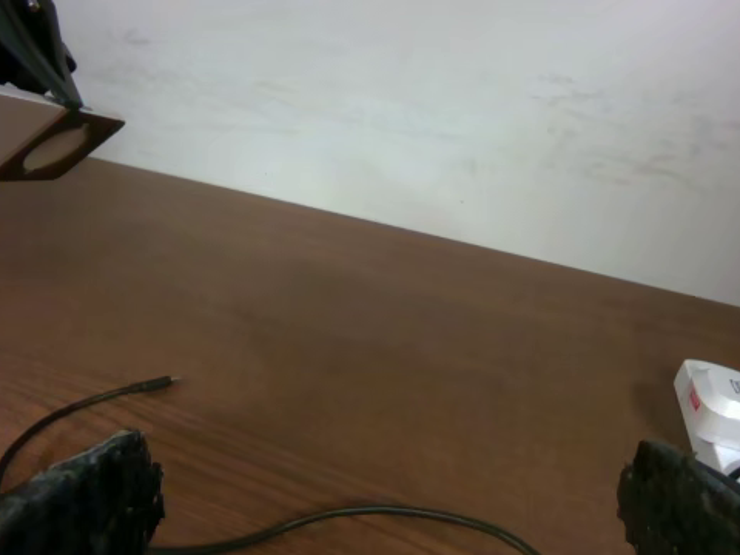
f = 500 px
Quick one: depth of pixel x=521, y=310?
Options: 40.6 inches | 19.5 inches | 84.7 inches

19.5 inches

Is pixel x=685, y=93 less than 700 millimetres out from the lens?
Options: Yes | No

Yes

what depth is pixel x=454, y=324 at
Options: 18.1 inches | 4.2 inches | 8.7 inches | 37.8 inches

18.1 inches

